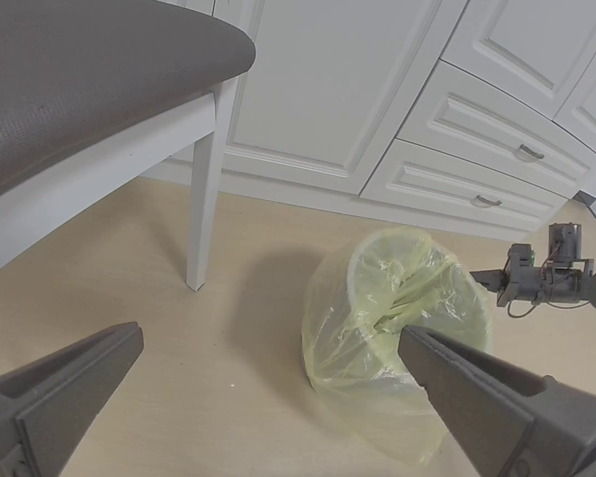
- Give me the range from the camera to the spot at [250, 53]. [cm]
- 19.2 cm.
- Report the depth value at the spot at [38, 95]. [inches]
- 3.2 in.
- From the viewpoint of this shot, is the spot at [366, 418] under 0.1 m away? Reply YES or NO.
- NO.
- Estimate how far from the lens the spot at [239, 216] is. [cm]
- 64.8 cm.
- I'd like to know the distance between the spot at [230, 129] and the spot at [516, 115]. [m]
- 0.638 m.
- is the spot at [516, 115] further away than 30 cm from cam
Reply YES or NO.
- YES.
